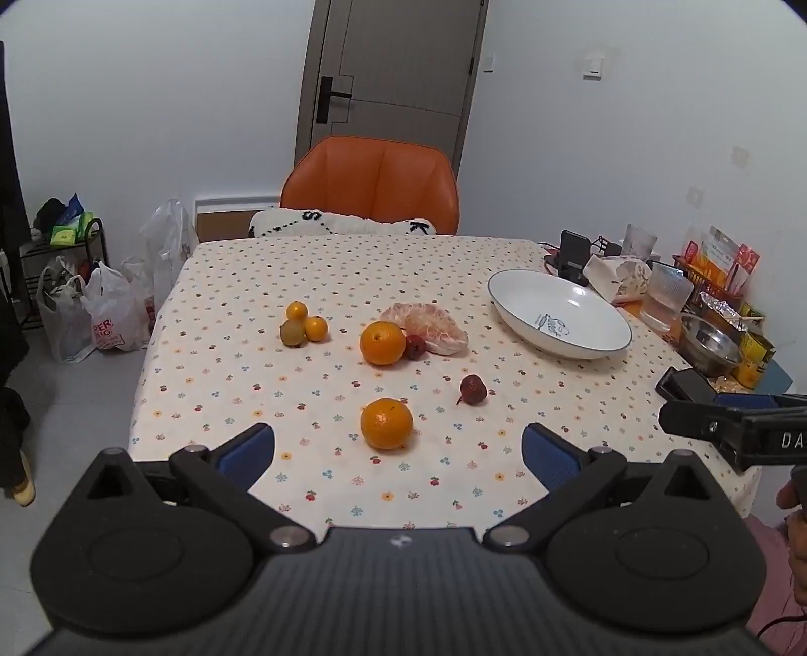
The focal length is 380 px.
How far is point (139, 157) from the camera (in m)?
1.308
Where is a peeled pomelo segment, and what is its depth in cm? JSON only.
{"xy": [424, 320], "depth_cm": 40.9}
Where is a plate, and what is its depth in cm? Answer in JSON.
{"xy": [561, 317], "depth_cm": 50.8}
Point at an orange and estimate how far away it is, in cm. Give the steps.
Location: (385, 418)
Opposite edges: (360, 423), (412, 423)
Span in the image = 412 - 360 = 52 px
Real span ≈ 3.9 cm
Distance = focal length · real span / span in the image = 380 · 3.9 / 52 = 28.5 cm
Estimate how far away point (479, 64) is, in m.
1.602
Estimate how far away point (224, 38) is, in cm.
115.0
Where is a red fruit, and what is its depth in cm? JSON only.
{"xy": [416, 344], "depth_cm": 37.6}
